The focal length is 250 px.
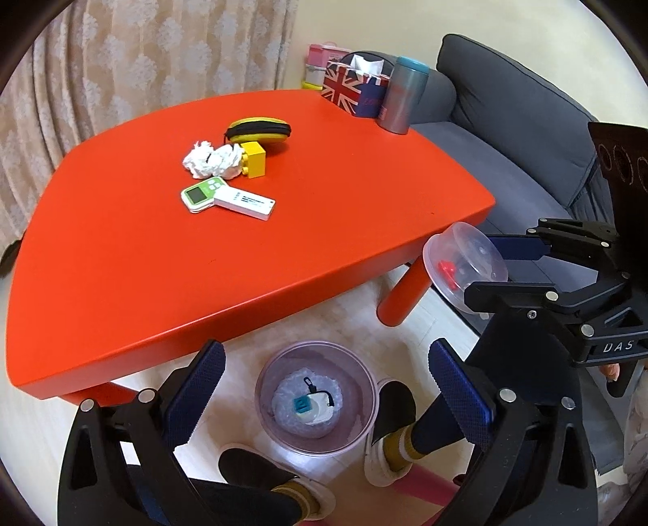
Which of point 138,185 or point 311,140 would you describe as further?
point 311,140

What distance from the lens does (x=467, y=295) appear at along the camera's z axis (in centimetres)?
12.0

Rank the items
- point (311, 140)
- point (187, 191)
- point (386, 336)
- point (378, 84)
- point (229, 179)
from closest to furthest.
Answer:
1. point (187, 191)
2. point (229, 179)
3. point (311, 140)
4. point (378, 84)
5. point (386, 336)

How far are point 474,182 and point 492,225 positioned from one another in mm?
190

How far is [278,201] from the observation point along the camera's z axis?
23.7cm

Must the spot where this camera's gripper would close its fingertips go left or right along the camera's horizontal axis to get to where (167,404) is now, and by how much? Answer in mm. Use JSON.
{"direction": "left", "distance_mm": 52}

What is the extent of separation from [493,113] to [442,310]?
810 mm

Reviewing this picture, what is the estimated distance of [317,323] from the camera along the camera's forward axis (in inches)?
27.31

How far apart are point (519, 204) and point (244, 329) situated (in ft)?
2.17

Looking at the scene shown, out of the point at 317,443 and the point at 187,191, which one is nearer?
the point at 187,191

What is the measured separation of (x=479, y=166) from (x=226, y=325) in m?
0.68

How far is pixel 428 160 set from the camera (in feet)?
1.22

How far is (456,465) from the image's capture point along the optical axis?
477mm

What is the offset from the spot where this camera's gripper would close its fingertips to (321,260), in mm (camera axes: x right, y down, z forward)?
(-4, -46, 73)

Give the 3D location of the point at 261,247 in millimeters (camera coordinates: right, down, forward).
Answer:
(-54, -23, 201)

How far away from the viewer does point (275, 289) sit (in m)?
0.18

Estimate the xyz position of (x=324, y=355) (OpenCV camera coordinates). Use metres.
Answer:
(-0.005, 0.162, 0.478)

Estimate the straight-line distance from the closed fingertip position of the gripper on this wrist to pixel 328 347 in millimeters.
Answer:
326

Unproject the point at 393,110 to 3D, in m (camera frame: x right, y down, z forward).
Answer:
(0.125, -0.308, 0.382)

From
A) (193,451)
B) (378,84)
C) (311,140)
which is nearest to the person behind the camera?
(311,140)

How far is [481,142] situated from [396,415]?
98.0cm

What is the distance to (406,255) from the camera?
0.853ft

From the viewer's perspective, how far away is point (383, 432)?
47.4cm

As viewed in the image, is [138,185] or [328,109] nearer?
[138,185]

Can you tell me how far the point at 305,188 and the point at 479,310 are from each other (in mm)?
207

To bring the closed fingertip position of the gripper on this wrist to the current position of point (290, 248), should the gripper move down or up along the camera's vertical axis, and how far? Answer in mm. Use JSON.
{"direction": "up", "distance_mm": 56}

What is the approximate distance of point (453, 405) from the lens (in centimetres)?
7.9
